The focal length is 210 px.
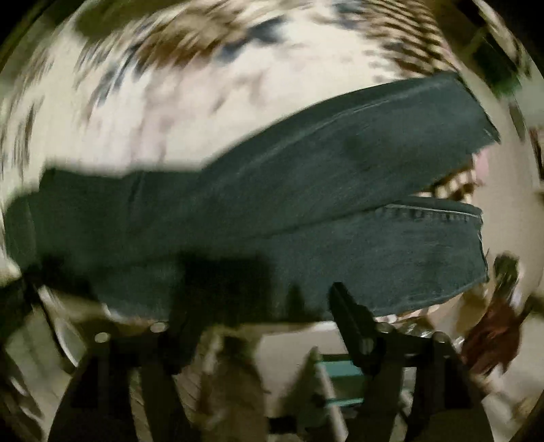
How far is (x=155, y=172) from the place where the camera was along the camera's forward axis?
0.481ft

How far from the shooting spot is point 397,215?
0.162 meters

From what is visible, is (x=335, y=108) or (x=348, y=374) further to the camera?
(x=348, y=374)

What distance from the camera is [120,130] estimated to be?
0.135 metres

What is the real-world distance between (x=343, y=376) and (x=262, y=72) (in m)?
0.710

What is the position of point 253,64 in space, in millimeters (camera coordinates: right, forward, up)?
(-15, 128, 134)

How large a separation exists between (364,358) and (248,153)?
144 mm

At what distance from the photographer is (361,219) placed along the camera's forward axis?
0.160 metres

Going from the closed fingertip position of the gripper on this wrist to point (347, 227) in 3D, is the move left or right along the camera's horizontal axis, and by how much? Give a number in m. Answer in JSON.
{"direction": "right", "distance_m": 0.059}

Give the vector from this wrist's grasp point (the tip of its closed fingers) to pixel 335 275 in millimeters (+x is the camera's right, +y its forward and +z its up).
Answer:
(50, 33, 0)

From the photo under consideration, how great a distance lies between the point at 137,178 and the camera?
14.7 cm

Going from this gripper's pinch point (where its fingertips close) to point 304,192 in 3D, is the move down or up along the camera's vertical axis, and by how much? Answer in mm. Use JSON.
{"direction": "up", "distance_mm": 65}

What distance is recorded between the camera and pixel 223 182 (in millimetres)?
148

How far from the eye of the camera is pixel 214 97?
0.134 metres

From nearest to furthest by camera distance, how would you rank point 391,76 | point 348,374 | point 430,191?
point 391,76, point 430,191, point 348,374

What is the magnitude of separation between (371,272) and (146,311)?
0.202 m

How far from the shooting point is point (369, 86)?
5.19 inches

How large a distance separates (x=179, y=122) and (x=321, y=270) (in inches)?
6.48

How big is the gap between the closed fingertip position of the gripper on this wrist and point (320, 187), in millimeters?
81

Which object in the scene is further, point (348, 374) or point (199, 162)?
point (348, 374)

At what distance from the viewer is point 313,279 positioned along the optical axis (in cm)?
16.2

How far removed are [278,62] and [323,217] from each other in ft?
0.439

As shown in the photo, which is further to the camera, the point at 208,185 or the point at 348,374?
the point at 348,374

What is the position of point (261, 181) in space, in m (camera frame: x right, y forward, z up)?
(-0.008, 0.150, 0.036)

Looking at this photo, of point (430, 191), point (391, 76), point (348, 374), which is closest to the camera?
point (391, 76)

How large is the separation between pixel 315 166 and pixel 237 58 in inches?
4.54

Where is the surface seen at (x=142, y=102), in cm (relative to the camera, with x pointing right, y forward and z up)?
(-11.5, 13.1, 11.3)
